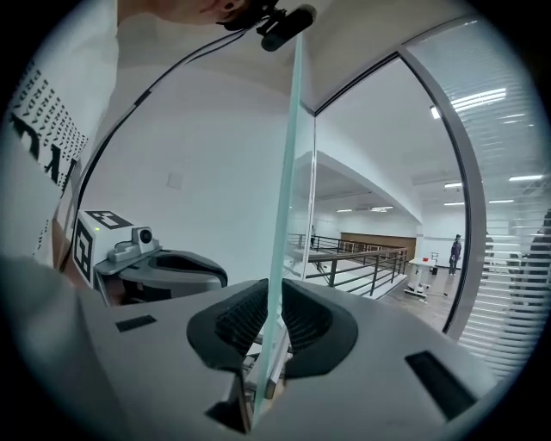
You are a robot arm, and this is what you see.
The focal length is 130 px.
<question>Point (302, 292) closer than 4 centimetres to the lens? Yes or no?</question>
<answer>No.</answer>
